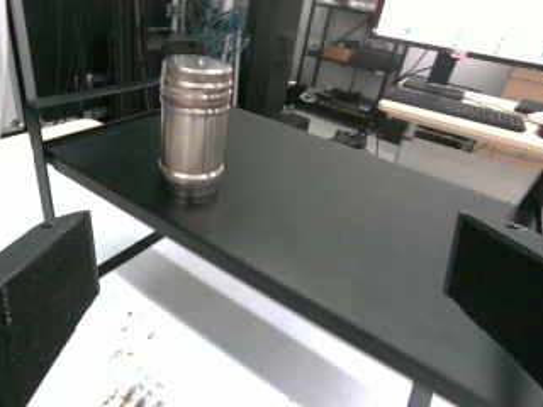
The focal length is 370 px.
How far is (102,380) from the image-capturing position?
0.266 metres

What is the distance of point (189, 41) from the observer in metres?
1.884

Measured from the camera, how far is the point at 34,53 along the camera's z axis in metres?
1.668

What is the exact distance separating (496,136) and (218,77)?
1142 mm

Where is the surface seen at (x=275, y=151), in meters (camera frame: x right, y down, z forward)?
(0.003, -0.044, 0.315)

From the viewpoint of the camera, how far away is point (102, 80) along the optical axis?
1.918m

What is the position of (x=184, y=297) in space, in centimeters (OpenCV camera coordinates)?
(-8.5, 9.1, 35.0)

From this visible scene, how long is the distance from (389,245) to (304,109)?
2.960 meters

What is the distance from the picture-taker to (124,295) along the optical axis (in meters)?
0.337

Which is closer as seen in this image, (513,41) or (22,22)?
(513,41)

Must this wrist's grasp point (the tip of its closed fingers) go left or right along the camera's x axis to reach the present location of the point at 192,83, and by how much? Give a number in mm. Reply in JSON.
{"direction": "left", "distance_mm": 40}

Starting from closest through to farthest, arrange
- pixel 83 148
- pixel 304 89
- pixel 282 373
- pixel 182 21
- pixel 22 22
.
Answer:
pixel 83 148, pixel 282 373, pixel 22 22, pixel 182 21, pixel 304 89

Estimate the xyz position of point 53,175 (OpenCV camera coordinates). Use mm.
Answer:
(-303, -39, 485)

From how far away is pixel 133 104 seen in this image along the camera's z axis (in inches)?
56.98

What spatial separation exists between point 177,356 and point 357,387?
0.148 m

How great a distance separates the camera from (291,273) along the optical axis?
189 millimetres

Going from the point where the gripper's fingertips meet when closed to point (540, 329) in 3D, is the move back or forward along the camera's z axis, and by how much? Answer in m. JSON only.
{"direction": "back", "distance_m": 0.038}

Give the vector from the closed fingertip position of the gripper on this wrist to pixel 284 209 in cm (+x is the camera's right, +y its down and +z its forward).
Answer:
(1.0, -0.2, 12.6)

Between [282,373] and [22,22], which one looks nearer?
[282,373]

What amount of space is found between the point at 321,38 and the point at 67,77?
2.102 m

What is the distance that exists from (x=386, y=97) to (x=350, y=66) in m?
1.956

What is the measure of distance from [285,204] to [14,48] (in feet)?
6.418

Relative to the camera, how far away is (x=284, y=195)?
0.255 metres

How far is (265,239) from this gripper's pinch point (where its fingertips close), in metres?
0.097

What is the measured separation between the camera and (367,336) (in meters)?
0.166

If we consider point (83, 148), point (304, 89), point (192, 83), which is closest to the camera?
point (192, 83)

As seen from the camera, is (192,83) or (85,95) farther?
(85,95)
